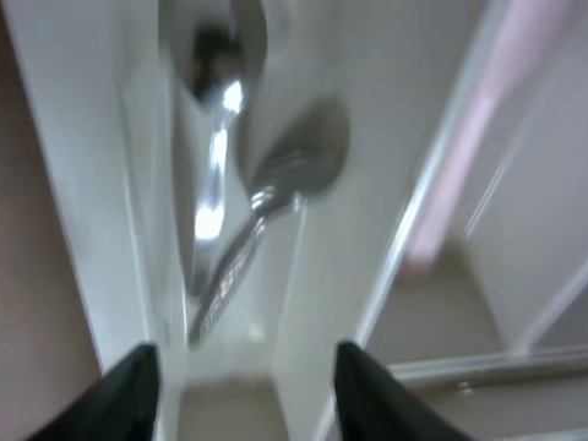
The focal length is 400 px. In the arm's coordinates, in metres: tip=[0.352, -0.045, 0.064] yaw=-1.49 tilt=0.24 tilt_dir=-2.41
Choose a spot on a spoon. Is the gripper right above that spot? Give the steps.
Spoon: at (299, 170)
Where the gripper would land: (221, 196)
Error right in the picture ≈ 0.029 m
Error up in the picture ≈ 0.011 m
Picture right, in the arm's axes = (cos(yaw), sin(yaw)) = (cos(-1.49), sin(-1.49)) = (0.081, -0.997)
Picture up, in the arm's axes = (-sin(yaw), cos(yaw)) = (0.997, 0.081)
Move = error right × picture right + error up × picture up = 0.029 × (0.081, -0.997) + 0.011 × (0.997, 0.081) = (0.013, -0.028) m
Goal = tip + move = (0.352, -0.045) + (0.013, -0.028) = (0.365, -0.073) m
Distance to move = √(0.013² + (-0.028)²) = 0.031 m
Lined up (within 0.02 m)? 0.031 ≥ 0.02, so no
